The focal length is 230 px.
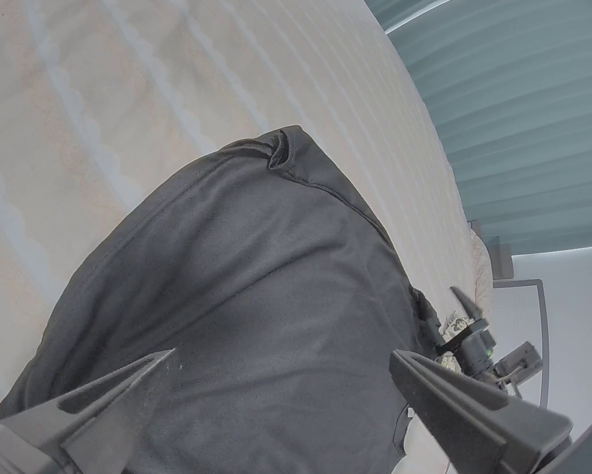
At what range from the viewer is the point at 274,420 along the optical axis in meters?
0.180

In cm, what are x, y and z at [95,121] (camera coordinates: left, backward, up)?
(14.4, -12.2, 8.6)

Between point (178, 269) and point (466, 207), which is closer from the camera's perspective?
point (178, 269)

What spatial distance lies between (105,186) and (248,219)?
116 mm

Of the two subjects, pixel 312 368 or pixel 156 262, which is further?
pixel 312 368

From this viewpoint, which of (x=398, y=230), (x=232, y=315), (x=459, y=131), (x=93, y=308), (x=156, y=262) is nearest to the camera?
(x=93, y=308)

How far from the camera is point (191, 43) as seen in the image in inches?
7.13

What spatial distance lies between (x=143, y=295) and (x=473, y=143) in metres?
1.732

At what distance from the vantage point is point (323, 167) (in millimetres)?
271

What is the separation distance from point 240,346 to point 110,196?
15.1cm

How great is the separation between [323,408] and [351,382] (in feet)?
0.187

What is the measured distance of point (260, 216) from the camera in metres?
0.208

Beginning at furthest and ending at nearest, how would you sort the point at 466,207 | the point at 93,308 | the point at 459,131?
the point at 466,207 → the point at 459,131 → the point at 93,308

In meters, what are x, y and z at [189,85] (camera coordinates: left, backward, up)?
(0.096, -0.177, 0.141)

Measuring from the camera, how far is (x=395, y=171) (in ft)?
1.516

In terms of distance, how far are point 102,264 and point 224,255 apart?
3.51 inches

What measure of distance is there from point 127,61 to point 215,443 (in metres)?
0.329

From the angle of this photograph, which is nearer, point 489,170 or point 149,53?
point 149,53

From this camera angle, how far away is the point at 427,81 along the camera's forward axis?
112.0 centimetres

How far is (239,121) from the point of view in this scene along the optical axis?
0.211m

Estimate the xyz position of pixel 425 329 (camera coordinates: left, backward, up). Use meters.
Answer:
(-0.276, -0.432, -0.192)

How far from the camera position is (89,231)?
0.380 ft

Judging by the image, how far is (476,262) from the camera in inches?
44.02
